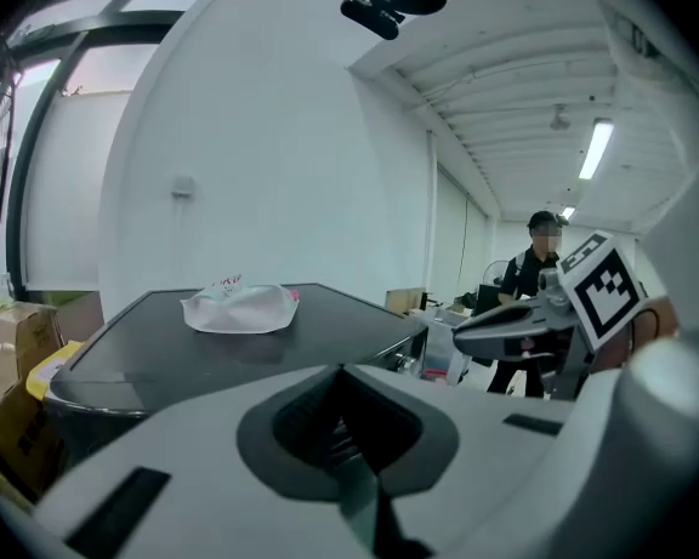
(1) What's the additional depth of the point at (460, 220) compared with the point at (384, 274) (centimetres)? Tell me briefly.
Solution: Estimated 100.5 cm.
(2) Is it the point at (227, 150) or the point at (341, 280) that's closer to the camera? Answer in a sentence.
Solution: The point at (227, 150) sits closer.
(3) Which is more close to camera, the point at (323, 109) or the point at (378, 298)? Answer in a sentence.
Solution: The point at (323, 109) is in front.
